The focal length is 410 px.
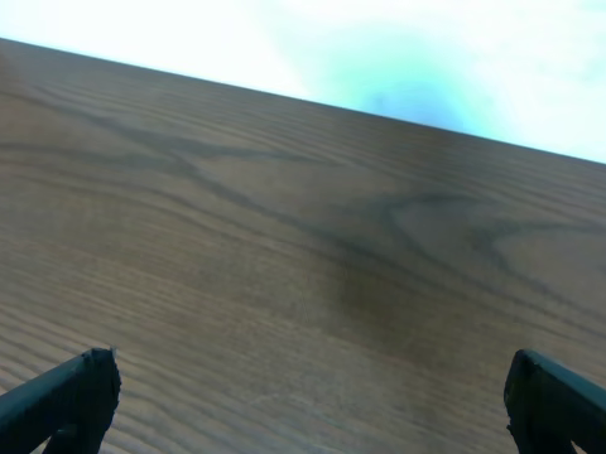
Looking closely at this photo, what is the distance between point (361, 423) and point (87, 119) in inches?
15.12

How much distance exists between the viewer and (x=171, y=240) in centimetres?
34.9

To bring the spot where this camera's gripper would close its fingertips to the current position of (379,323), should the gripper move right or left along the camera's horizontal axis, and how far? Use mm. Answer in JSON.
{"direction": "right", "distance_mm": 57}

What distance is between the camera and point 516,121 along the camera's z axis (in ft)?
1.120

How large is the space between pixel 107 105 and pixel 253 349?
11.82 inches

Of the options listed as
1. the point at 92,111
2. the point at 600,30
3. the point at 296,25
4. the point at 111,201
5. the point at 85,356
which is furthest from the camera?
the point at 92,111

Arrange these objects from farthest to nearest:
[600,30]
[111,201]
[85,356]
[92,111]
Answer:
[92,111] → [111,201] → [600,30] → [85,356]

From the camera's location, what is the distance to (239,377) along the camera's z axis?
0.294 meters

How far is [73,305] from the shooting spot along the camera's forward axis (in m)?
0.329

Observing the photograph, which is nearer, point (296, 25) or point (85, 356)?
point (85, 356)

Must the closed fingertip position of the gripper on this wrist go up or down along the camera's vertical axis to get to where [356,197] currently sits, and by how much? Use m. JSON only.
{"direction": "up", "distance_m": 0.059}

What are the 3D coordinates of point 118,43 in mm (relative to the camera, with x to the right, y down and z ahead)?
(-194, -192, 427)

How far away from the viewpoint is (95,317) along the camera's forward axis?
32.4 cm

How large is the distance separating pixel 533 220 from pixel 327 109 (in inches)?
8.19

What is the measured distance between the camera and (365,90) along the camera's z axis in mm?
369

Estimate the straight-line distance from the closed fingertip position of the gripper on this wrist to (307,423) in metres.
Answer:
0.208

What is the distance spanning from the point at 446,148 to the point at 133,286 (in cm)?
29.4

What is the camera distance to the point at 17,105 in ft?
1.433

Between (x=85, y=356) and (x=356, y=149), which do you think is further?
(x=356, y=149)

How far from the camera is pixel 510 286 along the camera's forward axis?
1.009ft

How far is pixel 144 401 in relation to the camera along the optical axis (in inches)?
11.51

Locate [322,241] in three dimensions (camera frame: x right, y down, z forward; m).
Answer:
(0.016, 0.012, 0.337)

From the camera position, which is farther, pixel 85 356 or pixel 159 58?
pixel 159 58

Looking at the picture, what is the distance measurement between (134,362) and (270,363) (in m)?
0.103

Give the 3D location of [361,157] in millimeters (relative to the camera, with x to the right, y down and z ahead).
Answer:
(53, -63, 371)

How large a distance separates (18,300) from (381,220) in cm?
30.7

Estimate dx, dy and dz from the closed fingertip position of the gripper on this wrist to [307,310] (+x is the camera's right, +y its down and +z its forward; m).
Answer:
(0.004, 0.030, 0.217)
